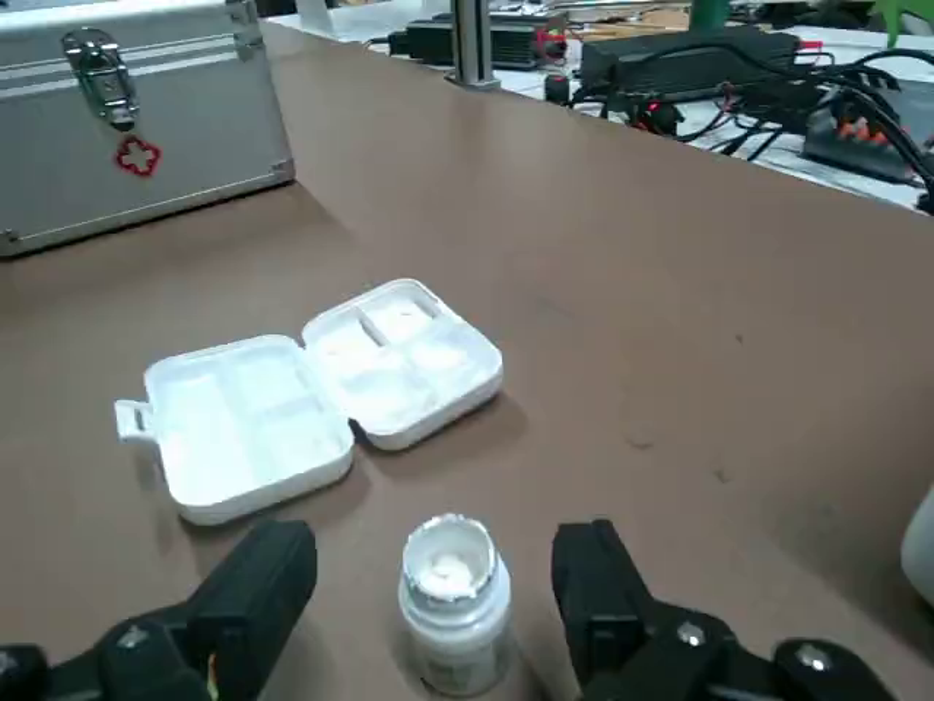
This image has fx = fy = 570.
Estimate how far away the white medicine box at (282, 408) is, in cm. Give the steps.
Actual span: about 15.3 cm
Edges: (158, 453), (483, 336)
Span in pixels = sqrt((483 - 158)^2 + (453 - 336)^2) = 345 px
Distance from the camera = focal length * actual span / span in pixels = 570 * 15.3 / 345 = 25.3 cm
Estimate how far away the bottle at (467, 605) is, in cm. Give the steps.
Actual span: about 3.1 cm
Edges: (400, 605), (510, 605)
Span in pixels = 510 - 400 = 110 px
Distance from the camera = focal length * actual span / span in pixels = 570 * 3.1 / 110 = 16.1 cm
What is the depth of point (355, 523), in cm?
23.0
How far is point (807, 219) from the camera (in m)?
0.42
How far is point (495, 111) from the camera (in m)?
0.68
